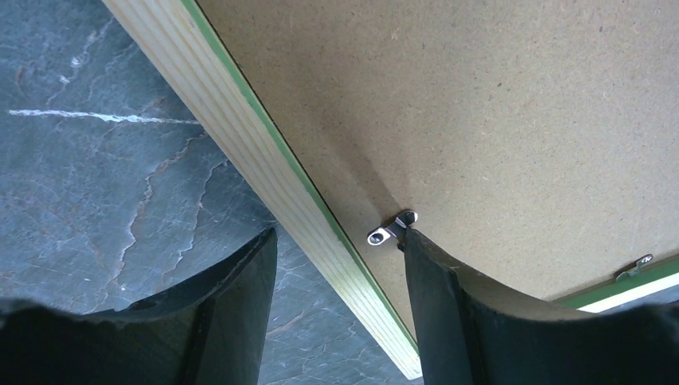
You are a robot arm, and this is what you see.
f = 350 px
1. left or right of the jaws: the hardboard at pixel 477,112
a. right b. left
a
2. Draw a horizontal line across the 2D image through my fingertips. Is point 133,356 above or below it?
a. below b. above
a
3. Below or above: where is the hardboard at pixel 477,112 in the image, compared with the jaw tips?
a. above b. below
a
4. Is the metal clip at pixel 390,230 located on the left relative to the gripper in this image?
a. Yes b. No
b
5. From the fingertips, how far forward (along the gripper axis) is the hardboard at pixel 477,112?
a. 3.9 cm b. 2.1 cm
b
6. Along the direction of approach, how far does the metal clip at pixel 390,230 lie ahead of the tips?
0.6 cm.
